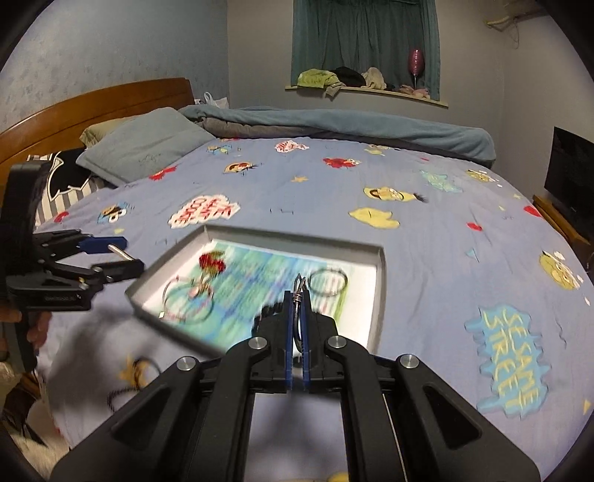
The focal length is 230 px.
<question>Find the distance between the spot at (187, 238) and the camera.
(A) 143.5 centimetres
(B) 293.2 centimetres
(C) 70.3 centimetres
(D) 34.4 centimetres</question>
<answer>D</answer>
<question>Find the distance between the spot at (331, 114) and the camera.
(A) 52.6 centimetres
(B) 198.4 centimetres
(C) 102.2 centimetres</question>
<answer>C</answer>
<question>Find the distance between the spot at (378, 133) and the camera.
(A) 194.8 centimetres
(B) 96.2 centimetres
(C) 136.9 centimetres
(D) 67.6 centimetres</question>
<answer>B</answer>
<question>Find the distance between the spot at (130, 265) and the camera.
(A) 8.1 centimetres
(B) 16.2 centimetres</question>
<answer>B</answer>
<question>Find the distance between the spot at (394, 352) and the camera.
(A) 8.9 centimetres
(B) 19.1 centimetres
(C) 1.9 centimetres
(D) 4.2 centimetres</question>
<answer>B</answer>
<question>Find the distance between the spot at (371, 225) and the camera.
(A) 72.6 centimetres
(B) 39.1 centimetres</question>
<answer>B</answer>
